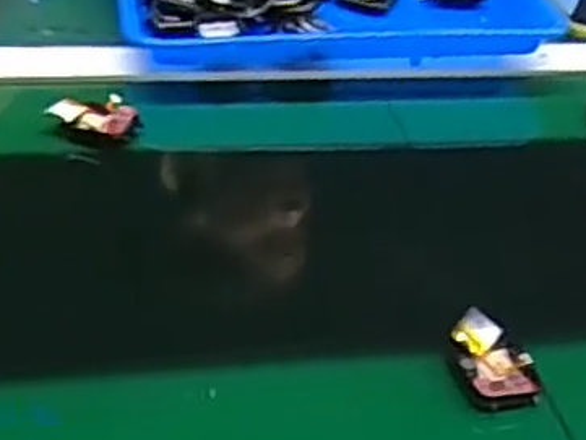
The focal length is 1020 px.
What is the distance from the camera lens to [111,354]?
130.7 cm

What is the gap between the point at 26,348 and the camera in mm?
1277

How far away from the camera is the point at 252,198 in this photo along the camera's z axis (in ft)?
4.038

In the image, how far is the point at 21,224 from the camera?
1.283m

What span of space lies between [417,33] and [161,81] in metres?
0.198

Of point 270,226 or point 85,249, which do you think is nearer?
point 270,226

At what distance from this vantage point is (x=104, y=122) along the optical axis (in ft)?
2.143

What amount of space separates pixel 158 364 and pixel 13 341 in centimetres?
18.5

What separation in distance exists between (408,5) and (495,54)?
82 millimetres

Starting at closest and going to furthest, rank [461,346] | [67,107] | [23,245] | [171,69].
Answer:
[461,346], [67,107], [171,69], [23,245]

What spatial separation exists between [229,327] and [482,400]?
2.869 ft

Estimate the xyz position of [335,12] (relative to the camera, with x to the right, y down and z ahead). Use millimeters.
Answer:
(32, -159, 785)

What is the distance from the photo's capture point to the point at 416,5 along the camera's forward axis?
81.0 centimetres

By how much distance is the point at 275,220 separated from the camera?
1.150 meters

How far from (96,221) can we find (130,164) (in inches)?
3.60

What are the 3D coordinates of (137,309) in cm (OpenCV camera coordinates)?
(-20.2, 11.6, 131.5)

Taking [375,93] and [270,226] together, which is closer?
[375,93]

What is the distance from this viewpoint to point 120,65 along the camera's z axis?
722mm

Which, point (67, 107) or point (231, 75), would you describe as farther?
point (231, 75)

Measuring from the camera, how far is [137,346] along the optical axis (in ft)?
4.310

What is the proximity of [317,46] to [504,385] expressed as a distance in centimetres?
32.5

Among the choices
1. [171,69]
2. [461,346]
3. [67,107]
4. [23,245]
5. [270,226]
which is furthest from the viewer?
[23,245]

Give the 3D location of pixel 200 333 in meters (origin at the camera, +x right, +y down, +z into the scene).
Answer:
(-0.122, 0.149, 1.337)
